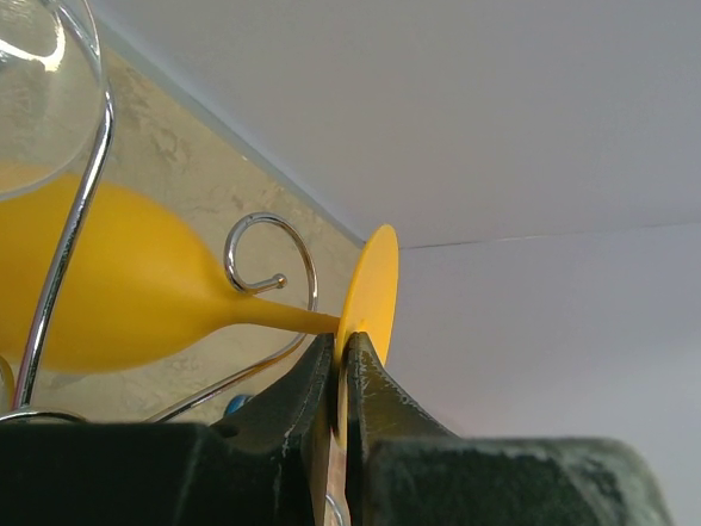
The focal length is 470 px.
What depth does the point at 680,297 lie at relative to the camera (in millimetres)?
731

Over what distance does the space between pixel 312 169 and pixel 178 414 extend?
16.06 inches

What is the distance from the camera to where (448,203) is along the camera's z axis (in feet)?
2.615

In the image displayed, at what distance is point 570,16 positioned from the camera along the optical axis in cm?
42.7

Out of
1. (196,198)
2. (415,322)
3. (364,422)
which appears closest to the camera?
(364,422)

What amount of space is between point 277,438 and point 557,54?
521mm

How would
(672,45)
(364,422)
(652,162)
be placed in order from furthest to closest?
(652,162) > (672,45) > (364,422)

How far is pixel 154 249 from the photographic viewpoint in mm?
158

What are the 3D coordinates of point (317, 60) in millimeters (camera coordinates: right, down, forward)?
(-37, -228, 522)

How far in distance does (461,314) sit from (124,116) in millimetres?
664

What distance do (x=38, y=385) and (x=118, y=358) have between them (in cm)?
31.6

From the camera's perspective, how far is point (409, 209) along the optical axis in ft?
2.729

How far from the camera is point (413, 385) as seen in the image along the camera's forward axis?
2.974 feet

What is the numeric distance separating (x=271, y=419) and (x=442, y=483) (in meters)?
0.054

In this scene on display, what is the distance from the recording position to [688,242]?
0.747 metres

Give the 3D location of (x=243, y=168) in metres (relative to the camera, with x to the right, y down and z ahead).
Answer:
(-0.149, -0.132, 0.657)

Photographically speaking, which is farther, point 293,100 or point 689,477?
point 689,477

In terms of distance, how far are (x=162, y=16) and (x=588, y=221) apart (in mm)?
714

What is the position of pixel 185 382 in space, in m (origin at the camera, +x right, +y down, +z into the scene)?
(-0.191, 0.138, 0.541)

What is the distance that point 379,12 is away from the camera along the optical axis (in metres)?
0.452

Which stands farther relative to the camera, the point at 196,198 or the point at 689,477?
the point at 689,477

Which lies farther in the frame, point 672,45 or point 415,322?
point 415,322

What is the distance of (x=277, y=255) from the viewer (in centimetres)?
70.7
